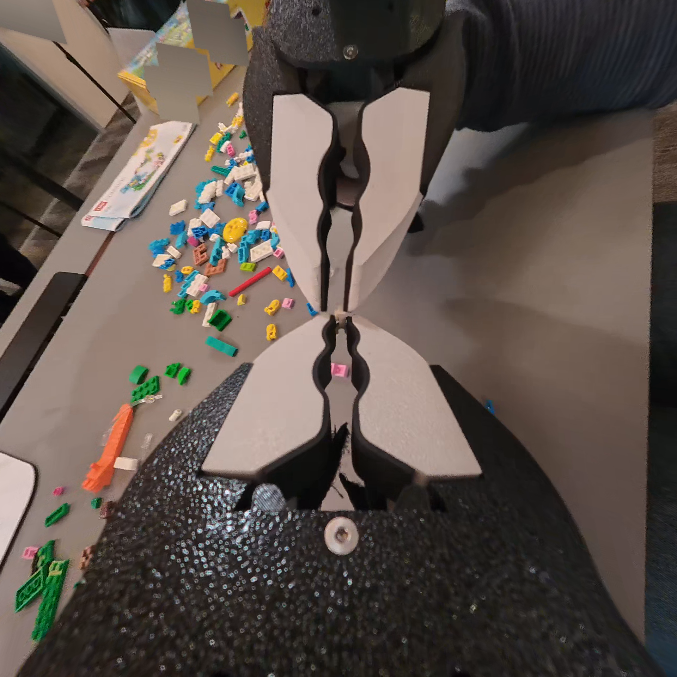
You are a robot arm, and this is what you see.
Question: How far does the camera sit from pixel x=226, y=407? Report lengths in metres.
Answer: approx. 0.079 metres

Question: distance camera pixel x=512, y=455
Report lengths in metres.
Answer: approx. 0.068 metres

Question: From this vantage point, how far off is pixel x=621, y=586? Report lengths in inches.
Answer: approx. 4.6 inches

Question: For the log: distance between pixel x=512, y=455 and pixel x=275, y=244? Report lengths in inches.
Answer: approx. 9.9 inches

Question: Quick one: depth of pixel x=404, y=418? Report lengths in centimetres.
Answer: approx. 7.6 centimetres

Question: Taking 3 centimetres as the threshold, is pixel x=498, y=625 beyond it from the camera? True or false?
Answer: true

